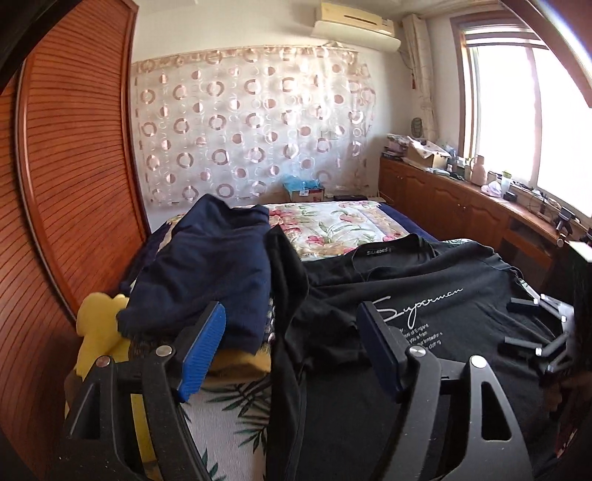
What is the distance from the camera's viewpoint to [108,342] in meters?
0.302

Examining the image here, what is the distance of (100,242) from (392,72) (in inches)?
107.99

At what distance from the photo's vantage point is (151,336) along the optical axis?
0.596 feet

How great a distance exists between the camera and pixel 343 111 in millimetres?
1833

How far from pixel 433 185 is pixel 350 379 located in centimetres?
180.5

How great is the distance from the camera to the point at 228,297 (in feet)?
0.684

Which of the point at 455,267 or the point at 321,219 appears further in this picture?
the point at 321,219

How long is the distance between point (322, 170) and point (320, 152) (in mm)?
175

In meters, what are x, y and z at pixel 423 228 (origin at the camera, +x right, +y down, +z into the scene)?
(1.135, -0.168, 1.708)

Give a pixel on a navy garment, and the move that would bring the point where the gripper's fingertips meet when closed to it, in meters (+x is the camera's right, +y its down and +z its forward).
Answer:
(207, 274), offset (-0.092, -0.006, 0.113)

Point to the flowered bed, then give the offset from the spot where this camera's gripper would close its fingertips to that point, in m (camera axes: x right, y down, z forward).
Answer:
[333, 226], offset (0.226, -0.152, 1.052)

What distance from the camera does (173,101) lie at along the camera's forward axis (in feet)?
4.913

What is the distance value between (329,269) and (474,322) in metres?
0.257

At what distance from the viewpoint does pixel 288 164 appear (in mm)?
2018

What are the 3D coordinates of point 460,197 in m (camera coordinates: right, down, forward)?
(1.213, -0.368, 1.271)

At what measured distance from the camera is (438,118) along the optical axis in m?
1.620

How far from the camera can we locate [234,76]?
1.513 meters

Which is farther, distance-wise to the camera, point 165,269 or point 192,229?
point 192,229

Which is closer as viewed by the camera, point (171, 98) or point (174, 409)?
point (174, 409)
